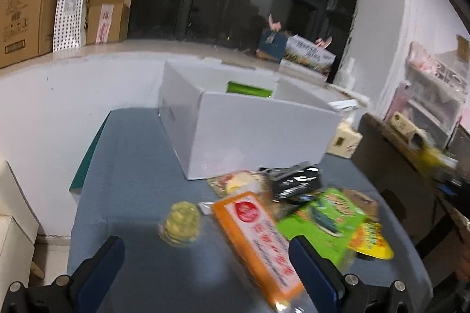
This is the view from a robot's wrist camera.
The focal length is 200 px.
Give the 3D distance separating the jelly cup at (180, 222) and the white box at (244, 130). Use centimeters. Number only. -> 13.4
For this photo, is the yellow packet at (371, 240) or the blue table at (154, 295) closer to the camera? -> blue table
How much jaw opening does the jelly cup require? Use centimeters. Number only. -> 3.6
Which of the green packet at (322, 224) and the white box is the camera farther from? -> white box
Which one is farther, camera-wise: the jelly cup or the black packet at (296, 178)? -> black packet
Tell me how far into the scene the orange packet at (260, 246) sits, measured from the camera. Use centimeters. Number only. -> 18.3
